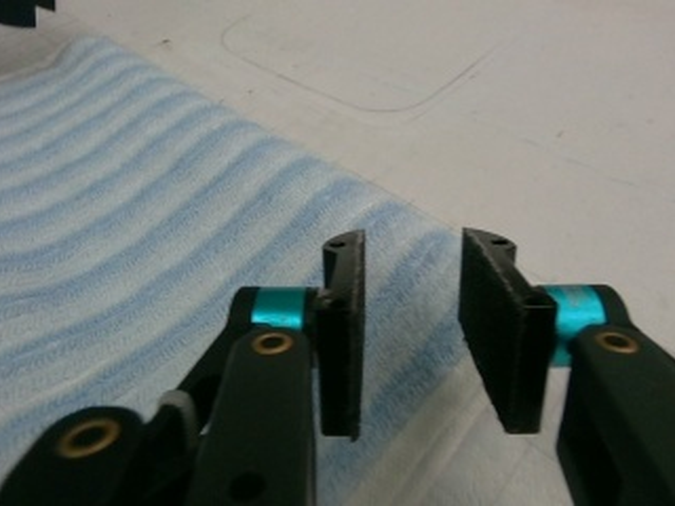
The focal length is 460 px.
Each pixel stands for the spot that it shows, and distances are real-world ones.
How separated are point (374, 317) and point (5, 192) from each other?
0.176 meters

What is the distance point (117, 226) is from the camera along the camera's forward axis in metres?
0.183

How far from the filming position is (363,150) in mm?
195

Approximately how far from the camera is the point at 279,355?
6.7 cm

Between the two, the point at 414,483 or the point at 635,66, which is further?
the point at 635,66

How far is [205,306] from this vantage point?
0.149 m

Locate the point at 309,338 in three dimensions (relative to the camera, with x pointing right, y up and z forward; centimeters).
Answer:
(-0.5, -1.4, 7.6)

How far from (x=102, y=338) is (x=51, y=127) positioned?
142 mm

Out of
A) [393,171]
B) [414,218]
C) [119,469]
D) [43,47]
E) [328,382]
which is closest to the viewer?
[119,469]

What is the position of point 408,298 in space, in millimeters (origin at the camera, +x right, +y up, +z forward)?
(20, -13, 127)

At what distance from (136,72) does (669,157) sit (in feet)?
0.858

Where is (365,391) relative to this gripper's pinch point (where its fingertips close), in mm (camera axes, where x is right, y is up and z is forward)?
(-8, -33, 17)

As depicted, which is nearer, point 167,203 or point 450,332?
point 450,332

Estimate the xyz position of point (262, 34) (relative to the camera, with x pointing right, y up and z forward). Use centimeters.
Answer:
(-4.3, 12.7, 26.9)

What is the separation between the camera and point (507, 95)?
0.208 metres

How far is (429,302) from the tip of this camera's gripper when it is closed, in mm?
21

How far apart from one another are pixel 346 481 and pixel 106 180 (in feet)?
0.523

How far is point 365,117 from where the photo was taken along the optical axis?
209mm

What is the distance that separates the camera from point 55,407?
11.9 cm

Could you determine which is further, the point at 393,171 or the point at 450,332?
the point at 393,171

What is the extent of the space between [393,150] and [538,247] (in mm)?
73

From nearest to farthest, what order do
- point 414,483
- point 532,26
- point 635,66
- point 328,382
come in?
point 328,382
point 414,483
point 635,66
point 532,26

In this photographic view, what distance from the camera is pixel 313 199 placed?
173mm

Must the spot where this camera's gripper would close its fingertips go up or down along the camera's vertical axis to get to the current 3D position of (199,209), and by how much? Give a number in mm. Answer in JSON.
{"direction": "up", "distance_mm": 23}

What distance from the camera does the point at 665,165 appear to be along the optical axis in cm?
17.0

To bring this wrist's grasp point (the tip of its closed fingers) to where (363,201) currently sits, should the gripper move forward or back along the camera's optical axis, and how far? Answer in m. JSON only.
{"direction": "forward", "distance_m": 0.056}

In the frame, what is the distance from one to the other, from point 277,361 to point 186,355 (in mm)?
74
